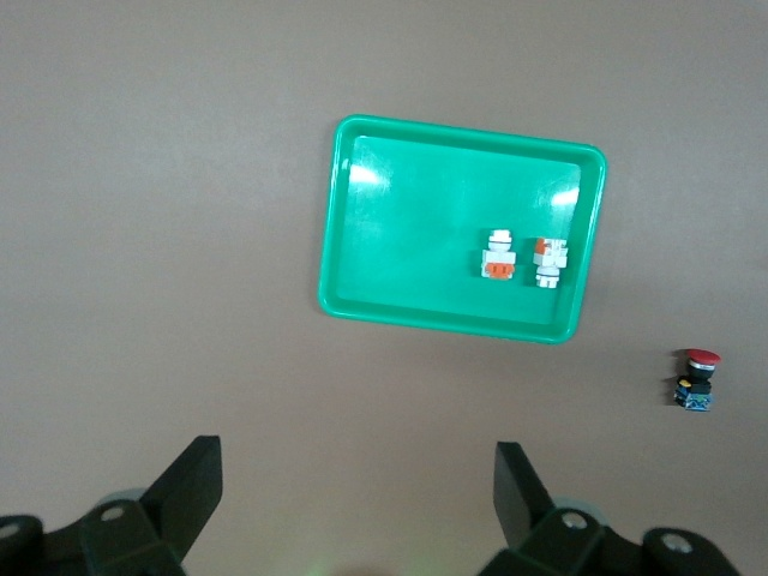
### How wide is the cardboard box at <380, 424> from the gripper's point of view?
Not in frame.

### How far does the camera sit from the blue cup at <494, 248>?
No blue cup visible.

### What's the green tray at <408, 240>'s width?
33.8 centimeters.

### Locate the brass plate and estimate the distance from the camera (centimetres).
Brass plate not visible.

